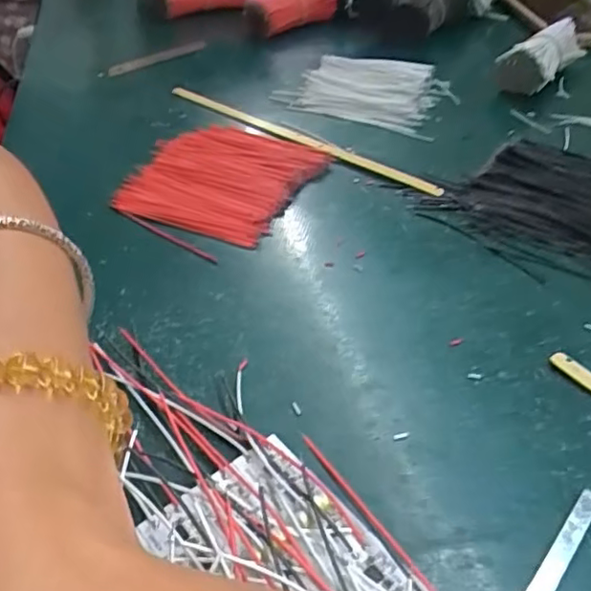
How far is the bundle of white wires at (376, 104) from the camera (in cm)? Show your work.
Endpoints: (269, 98), (459, 102)
Physical size ≈ 12.5 cm
Size in pixels = sqrt((459 - 269)^2 + (102 - 98)^2) = 190 px
Focal length ≈ 610 px
Distance from the camera = focal length * physical size / size in pixels = 610 * 12.5 / 190 = 40.1 cm
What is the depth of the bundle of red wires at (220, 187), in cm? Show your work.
Endpoints: (111, 205), (330, 159)
Physical size ≈ 12.4 cm
Size in pixels = sqrt((330 - 111)^2 + (205 - 159)^2) = 224 px
Distance from the camera = focal length * physical size / size in pixels = 610 * 12.4 / 224 = 33.8 cm
